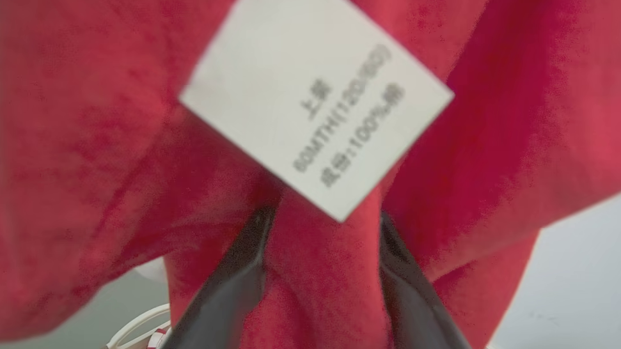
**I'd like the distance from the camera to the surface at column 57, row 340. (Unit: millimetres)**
around 493 mm

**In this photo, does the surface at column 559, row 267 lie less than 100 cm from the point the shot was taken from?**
yep

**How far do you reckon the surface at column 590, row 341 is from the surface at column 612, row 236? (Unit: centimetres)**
around 22.1 cm

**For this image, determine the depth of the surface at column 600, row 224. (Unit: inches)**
around 19.8 in

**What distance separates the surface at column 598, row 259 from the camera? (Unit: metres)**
around 0.511 m

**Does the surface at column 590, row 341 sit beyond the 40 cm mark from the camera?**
yep

